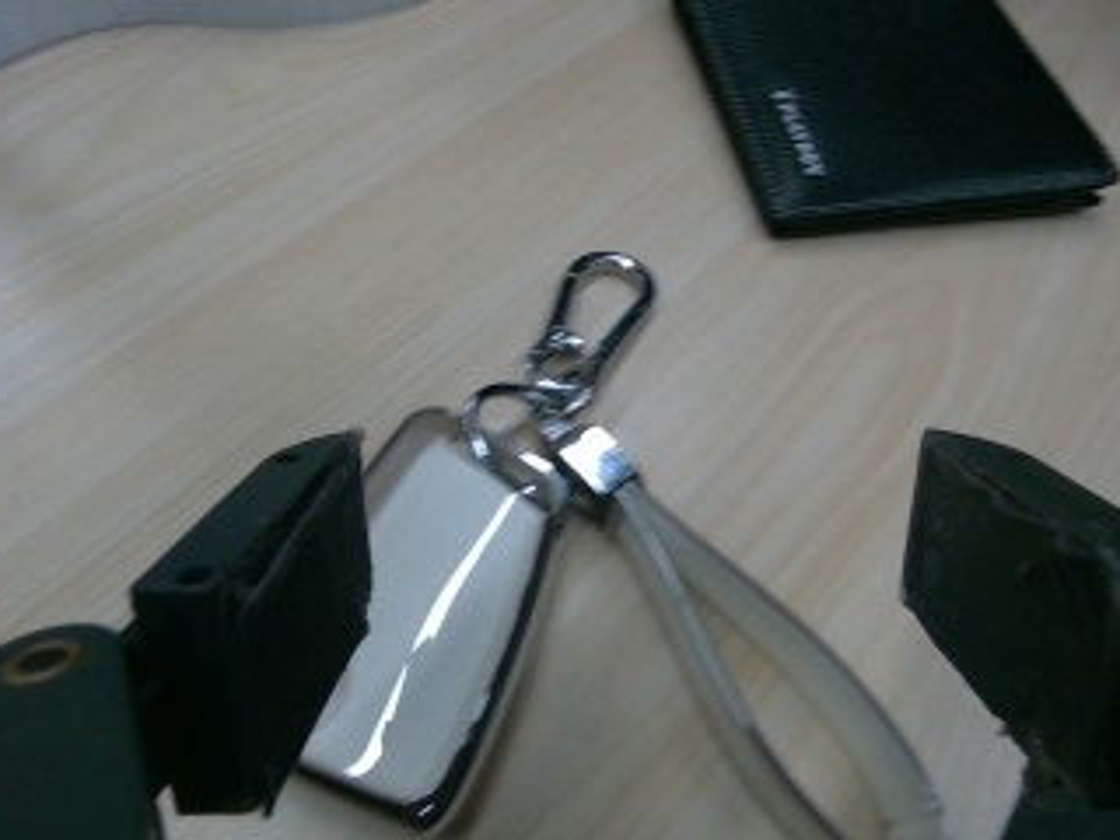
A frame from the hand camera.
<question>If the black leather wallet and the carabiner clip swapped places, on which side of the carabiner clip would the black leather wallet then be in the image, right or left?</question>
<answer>Left.</answer>
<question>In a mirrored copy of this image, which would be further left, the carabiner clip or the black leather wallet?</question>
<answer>The black leather wallet.</answer>
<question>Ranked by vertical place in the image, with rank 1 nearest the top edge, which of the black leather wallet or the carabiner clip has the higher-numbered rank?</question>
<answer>The carabiner clip.</answer>
